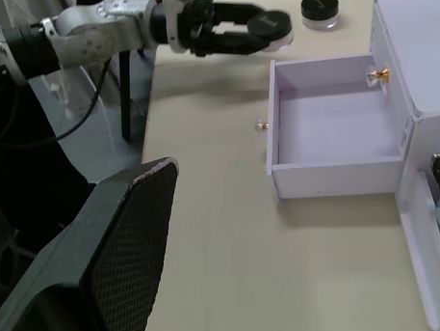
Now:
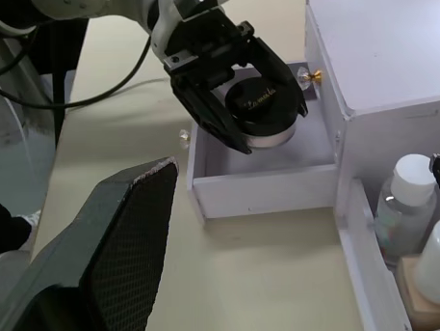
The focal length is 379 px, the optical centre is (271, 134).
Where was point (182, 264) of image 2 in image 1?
[260, 237]
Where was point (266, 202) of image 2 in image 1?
[334, 186]
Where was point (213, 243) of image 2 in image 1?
[286, 220]
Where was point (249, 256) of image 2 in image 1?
[319, 233]
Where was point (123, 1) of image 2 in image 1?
moved
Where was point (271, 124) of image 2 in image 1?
moved
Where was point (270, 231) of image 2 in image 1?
[337, 211]
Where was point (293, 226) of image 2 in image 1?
[357, 208]
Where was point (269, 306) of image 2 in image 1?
[337, 277]
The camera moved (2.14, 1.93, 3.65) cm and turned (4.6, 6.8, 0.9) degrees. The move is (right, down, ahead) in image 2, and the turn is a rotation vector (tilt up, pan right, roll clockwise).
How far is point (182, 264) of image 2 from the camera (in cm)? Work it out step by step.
Same point in image 1: (260, 237)
Lens distortion: small
With the camera's turn undone = (260, 237) rotated by (-4.6, -6.8, -0.9) degrees = (216, 272)
Disparity in x = 216 - 182 = 34 px
Pixels from centre = 216 - 271 = -55 px
Depth = (focal length * move right - pixels from centre * move ahead) / disparity = (379 * 2.14 - (-55) * 3.65) / 34 = (811.06 - (-200.75)) / 34 = 1011.81 / 34 = 29.8 cm
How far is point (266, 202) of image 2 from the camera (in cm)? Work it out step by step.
Same point in image 1: (334, 186)
Lens distortion: small
With the camera's turn undone = (334, 186) rotated by (-4.6, -6.8, -0.9) degrees = (290, 216)
Disparity in x = 290 - 266 = 24 px
Pixels from centre = 290 - 271 = 19 px
Depth = (focal length * move right - pixels from centre * move ahead) / disparity = (379 * 2.14 - 19 * 3.65) / 24 = (811.06 - 69.35) / 24 = 741.71 / 24 = 30.9 cm
